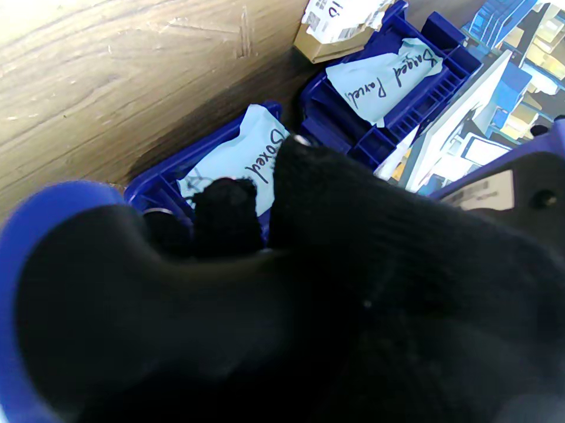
what is distance of the spot at 447,274 to the camera
Answer in meters. No need to be exact. Leave out the unit. 0.07
Checking: how far is the spot at 55,294 from my camera right now in meters? No need to be exact. Leave out the unit. 0.06
depth from camera for the spot at 368,356
Answer in meters. No need to be exact. Leave out the unit. 0.07
